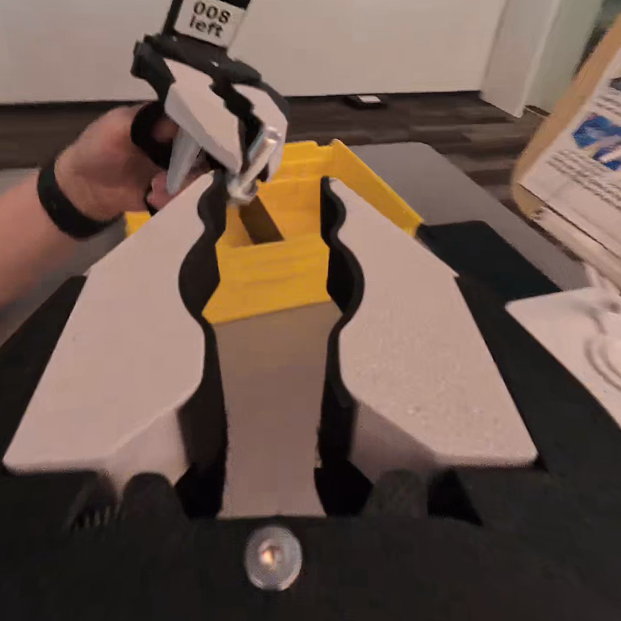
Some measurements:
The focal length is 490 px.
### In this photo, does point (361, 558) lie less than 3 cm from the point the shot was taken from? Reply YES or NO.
NO

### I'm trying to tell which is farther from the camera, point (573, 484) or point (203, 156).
Point (203, 156), it's more distant.

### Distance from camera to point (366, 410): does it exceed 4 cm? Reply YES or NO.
YES

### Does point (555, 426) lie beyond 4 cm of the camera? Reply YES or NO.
YES

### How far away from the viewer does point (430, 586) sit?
About 5.5 cm.

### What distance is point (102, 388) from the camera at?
Approximately 7.3 cm.

